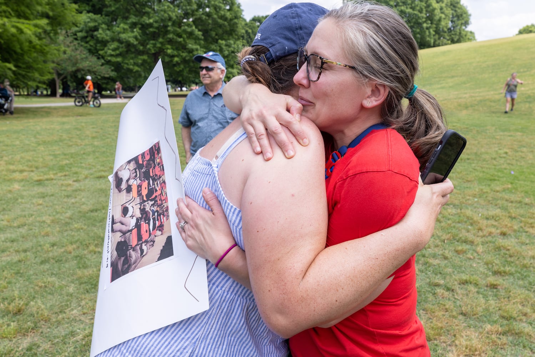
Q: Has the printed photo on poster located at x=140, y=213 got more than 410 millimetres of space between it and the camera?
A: yep
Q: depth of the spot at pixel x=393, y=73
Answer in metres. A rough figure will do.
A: around 0.93 metres
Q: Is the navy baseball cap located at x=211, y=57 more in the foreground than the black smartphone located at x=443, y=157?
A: nope
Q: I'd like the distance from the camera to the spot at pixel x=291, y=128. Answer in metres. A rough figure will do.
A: around 0.87 metres
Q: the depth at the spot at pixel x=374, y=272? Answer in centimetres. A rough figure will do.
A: around 83 centimetres
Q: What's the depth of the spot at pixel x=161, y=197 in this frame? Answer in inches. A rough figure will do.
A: around 39 inches
